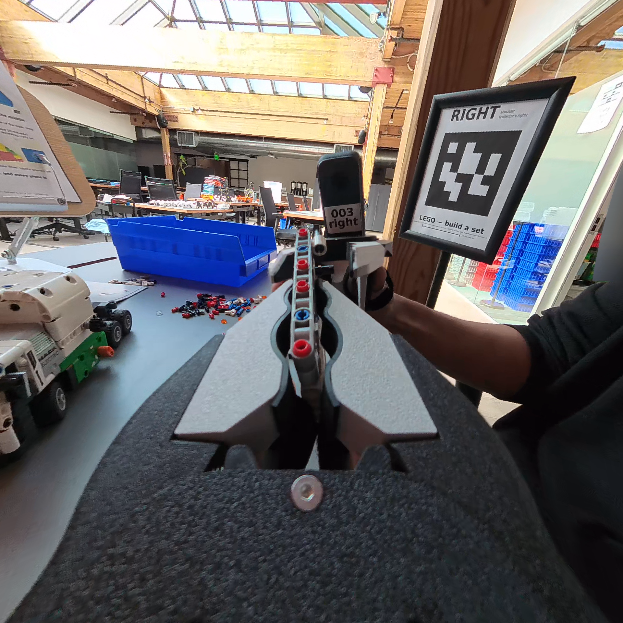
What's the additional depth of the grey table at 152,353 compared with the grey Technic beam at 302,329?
Approx. 207 mm
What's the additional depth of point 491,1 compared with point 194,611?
Approx. 557 mm
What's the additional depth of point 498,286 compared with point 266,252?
Approx. 2443 mm
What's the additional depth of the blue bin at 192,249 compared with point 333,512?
Approx. 458 mm
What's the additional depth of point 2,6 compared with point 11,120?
Approx. 3937 mm
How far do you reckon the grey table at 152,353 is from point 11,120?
Approx. 504 mm
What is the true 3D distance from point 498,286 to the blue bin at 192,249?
Approx. 3509 mm
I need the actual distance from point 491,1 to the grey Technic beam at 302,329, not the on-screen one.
Approx. 967 mm
